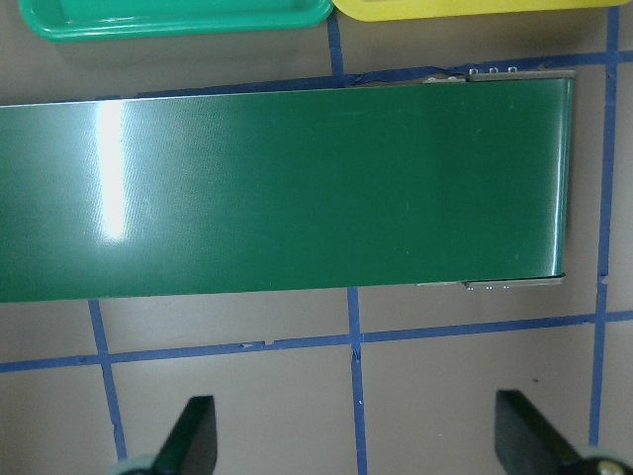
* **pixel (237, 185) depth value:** 35 cm
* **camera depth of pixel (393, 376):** 46 cm
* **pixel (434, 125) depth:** 34 cm
